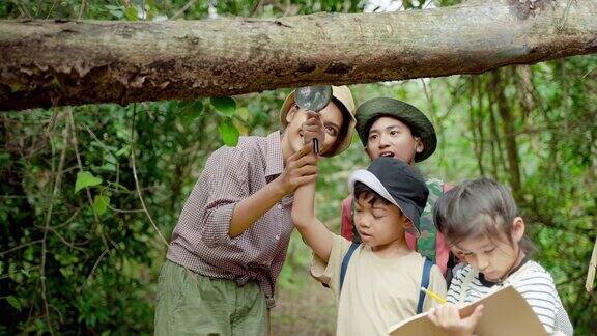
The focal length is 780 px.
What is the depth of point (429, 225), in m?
2.803
